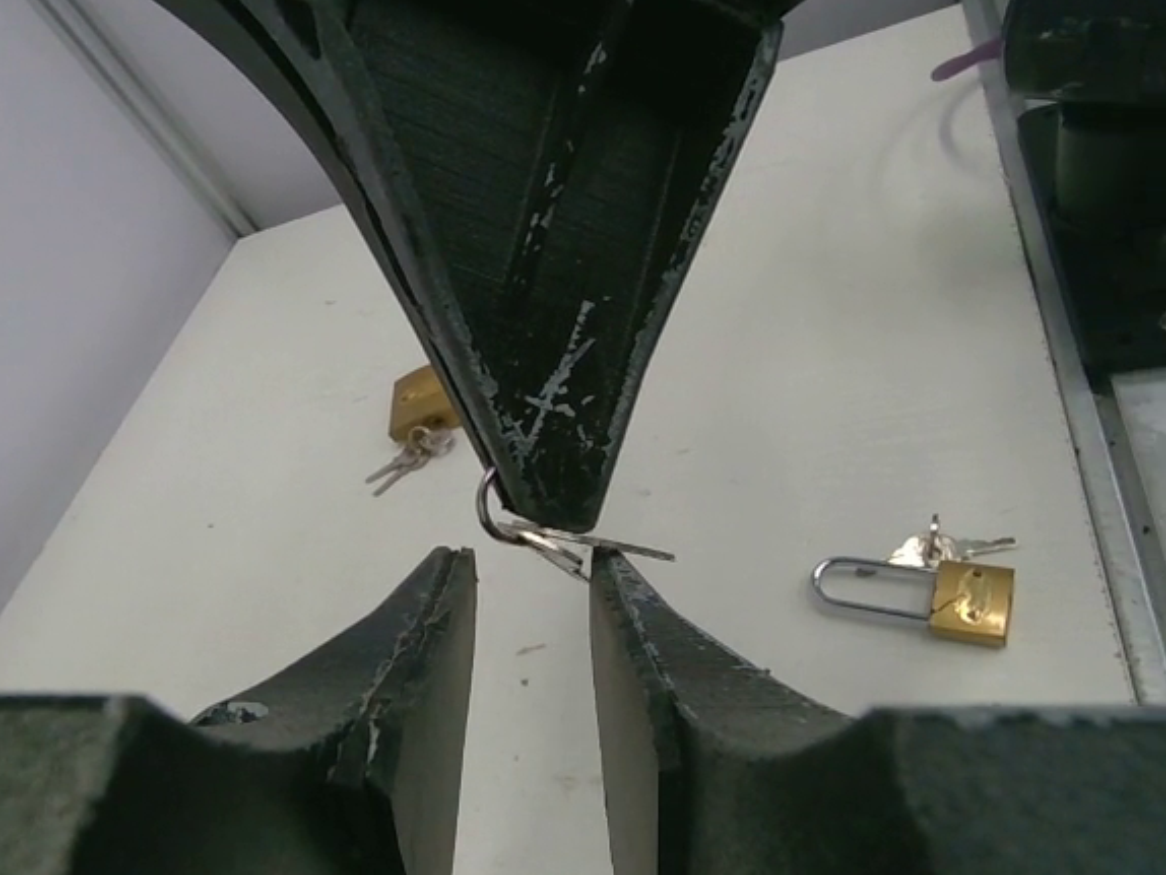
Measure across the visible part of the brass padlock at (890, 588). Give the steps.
Actual span: about 7.4 cm
Edge pixels: (814, 576), (1010, 609)
Apparent span = sqrt((1010 - 814)^2 + (609 - 576)^2) = 199 px
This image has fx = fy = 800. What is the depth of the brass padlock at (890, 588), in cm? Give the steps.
Depth = focal length * actual span / apparent span = 800 * 7.4 / 199 = 29.7 cm
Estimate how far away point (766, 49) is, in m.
0.12
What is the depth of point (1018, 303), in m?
0.38
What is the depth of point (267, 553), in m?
0.51
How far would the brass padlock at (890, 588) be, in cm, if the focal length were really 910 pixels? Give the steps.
Depth = focal length * actual span / apparent span = 910 * 7.4 / 199 = 33.8 cm
